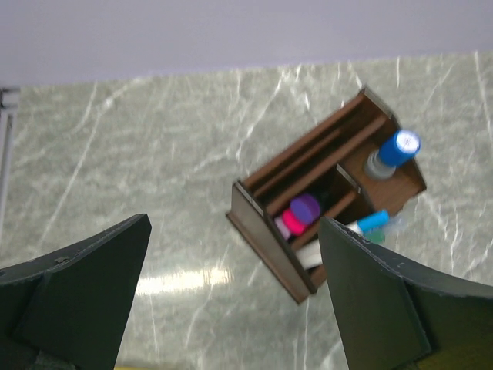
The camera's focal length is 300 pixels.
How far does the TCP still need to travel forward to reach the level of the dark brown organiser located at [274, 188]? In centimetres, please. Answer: 15.1 centimetres
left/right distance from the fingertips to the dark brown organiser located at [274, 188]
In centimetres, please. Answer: 3.9 centimetres right
